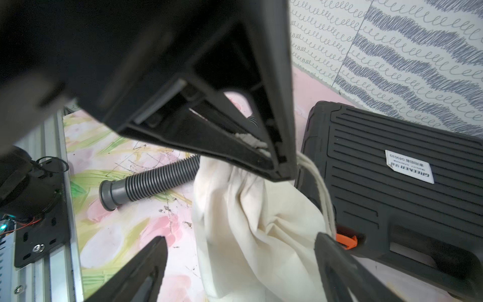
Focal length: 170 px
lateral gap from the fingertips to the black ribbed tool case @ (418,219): Right by 26 centimeters.
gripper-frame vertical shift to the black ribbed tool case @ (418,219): Down by 11 centimeters.
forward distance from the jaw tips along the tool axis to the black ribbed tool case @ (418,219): 11 centimeters.
